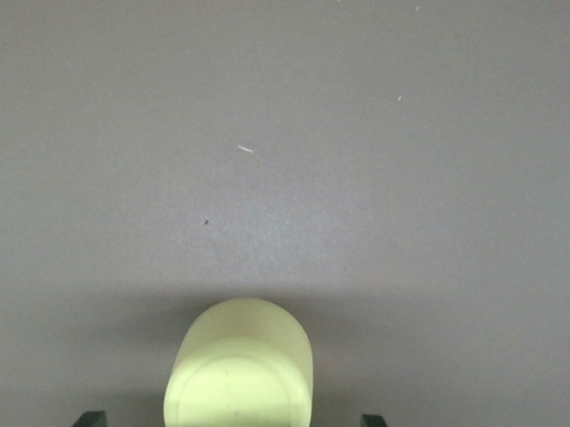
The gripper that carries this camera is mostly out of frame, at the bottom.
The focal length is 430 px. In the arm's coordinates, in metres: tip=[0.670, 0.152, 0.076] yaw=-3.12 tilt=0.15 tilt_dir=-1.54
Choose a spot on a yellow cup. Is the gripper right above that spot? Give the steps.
Yellow cup: pixel (239, 388)
Going straight down, the gripper lands at: (237, 425)
Gap right in the image ≈ 0.000 m
Gap up in the image ≈ 0.015 m
Image right, in the arm's axes = (cos(yaw), sin(yaw)) = (cos(-3.12), sin(-3.12)) = (-1.000, -0.022)
Image up, in the arm's axes = (-sin(yaw), cos(yaw)) = (0.022, -1.000)
Move = gap right * image right + gap up * image up = 0.000 * (-1.000, -0.022) + 0.015 * (0.022, -1.000) = (0.000, -0.015) m
Goal = tip + move = (0.670, 0.152) + (0.000, -0.015) = (0.670, 0.137) m
Distance to move = sqrt(0.000^2 + (-0.015)^2) = 0.015 m
Lined up (within 0.02 m)? 0.015 < 0.02, so yes
